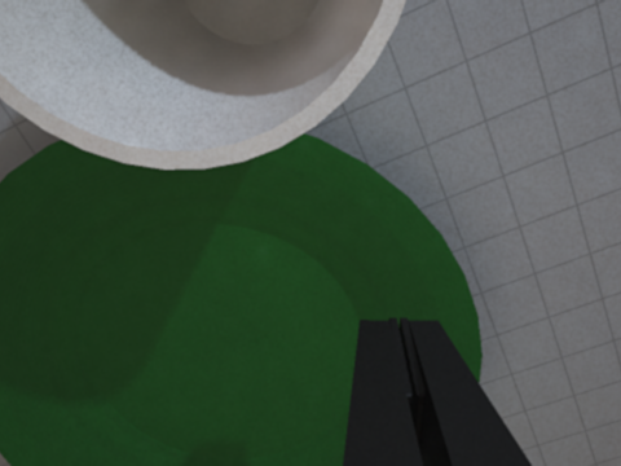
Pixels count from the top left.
Find the depth of the spot at pixel (564,141). 170 millimetres
Work out how far the plate at (186,306) is from the camera's viewpoint. 196 millimetres
Report the depth value at the spot at pixel (172,60). 124 millimetres
What depth does the camera see the spot at pixel (30,300) at? 189 millimetres
Out of the spot at pixel (21,338) and the spot at pixel (467,45), which one is the farther away? The spot at pixel (21,338)
how far away is the spot at pixel (148,172) from the camera in this shot 166 millimetres
Does the spot at pixel (362,278) fall at a range of less than 100 millimetres from the camera? No
